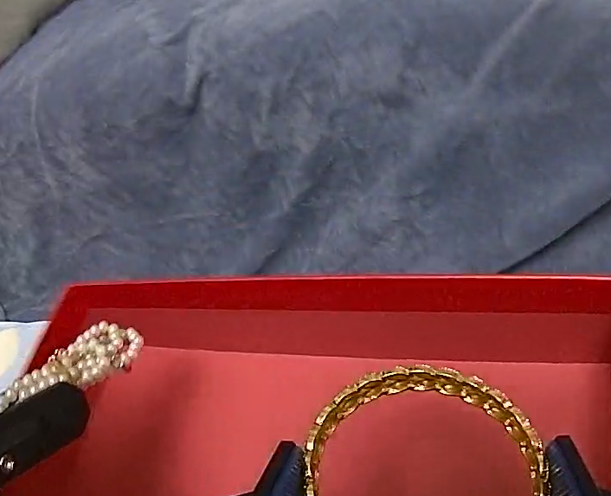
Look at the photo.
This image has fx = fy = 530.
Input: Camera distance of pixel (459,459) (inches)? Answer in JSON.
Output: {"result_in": 6.6}
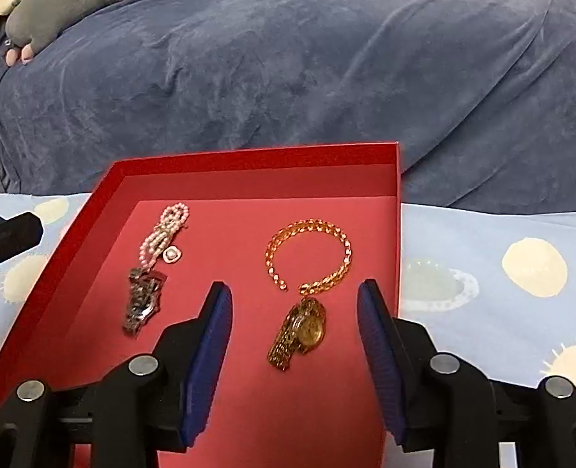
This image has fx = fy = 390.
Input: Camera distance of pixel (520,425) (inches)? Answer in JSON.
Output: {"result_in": 2.6}
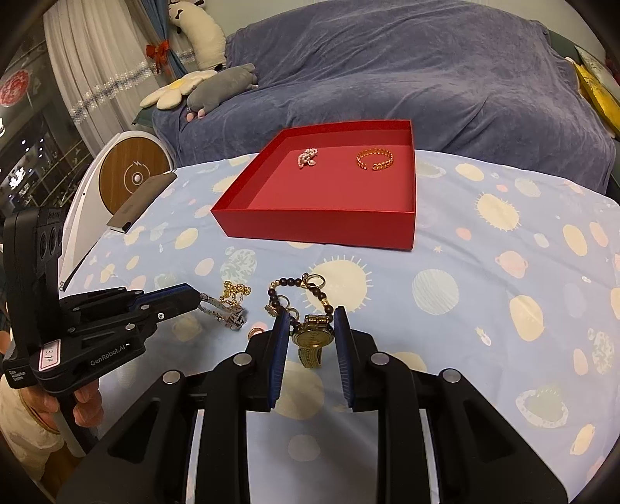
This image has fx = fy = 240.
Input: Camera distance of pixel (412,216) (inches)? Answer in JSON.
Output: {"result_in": 7.5}
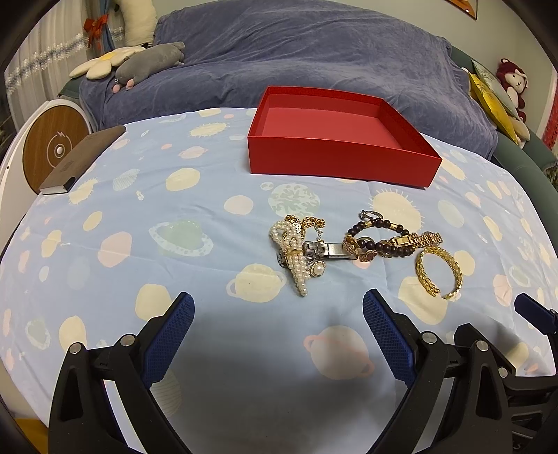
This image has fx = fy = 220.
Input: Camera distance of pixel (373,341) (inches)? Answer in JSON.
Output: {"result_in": 5.3}
